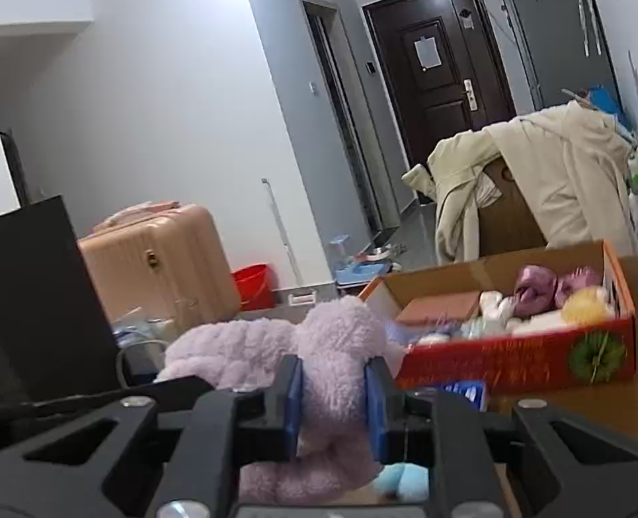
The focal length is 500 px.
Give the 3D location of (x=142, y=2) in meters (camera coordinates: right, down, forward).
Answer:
(-1.258, -1.795, 3.027)

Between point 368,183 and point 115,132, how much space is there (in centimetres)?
209.1

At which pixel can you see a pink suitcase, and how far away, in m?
[160,263], 0.770 m

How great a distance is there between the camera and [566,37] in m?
2.525

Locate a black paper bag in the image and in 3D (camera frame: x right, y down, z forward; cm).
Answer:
(2,297), at (-37.0, 4.6, 49.8)

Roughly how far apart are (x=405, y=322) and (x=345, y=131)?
3496 millimetres

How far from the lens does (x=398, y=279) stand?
0.706 m

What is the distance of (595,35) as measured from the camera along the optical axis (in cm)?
243.5

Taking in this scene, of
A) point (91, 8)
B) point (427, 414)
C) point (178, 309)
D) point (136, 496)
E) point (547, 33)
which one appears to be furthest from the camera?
point (91, 8)

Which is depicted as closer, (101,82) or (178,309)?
(178,309)

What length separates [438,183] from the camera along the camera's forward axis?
1.260 metres

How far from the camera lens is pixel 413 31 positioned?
4.462 m

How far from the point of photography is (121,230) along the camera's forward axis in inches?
31.50

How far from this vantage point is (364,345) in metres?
0.141

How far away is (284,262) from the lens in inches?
128.93

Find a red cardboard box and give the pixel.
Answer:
(520,357)

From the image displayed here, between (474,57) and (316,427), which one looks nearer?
(316,427)

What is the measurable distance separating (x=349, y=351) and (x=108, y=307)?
0.779 meters

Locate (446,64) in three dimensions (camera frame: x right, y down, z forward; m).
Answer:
(1.217, -1.873, 4.458)

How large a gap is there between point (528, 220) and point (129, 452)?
1231 mm

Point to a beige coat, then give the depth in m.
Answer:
(553, 183), 1.109 m
